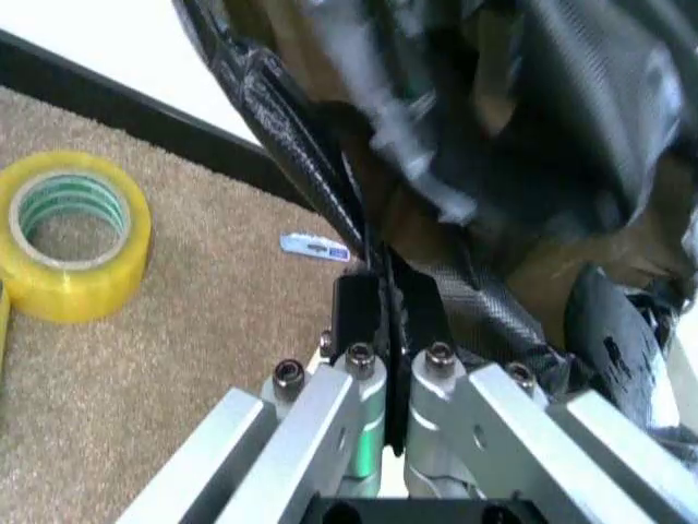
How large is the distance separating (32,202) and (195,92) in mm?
179

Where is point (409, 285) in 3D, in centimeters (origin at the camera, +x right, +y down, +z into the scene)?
(2.1, 0.5, 11.7)

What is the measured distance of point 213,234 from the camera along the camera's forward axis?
0.432m

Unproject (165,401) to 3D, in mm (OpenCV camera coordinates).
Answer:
(-170, 96, 329)

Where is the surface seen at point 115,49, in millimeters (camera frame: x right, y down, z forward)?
(-246, -170, 371)

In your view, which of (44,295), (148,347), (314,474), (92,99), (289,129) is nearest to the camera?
(314,474)

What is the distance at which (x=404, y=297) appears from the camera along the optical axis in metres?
0.112

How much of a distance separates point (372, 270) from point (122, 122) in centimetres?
42.4

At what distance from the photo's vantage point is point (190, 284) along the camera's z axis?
0.391 metres

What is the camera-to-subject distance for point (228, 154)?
0.459 m

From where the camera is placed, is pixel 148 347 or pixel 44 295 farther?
pixel 148 347

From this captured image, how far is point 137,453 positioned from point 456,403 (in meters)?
0.315

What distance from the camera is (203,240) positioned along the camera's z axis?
42.2 centimetres

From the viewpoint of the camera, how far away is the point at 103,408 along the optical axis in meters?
0.303

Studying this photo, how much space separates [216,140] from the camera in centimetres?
44.5

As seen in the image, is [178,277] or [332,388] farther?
[178,277]

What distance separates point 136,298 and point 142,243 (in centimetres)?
4.5

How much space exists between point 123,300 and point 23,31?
230 mm

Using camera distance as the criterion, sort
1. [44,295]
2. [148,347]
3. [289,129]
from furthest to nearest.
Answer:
[148,347] > [44,295] > [289,129]

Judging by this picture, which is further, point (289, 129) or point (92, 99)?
point (92, 99)

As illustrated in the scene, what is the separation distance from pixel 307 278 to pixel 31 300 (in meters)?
0.279

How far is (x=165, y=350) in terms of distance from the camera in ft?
1.142

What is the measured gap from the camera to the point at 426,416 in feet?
0.287
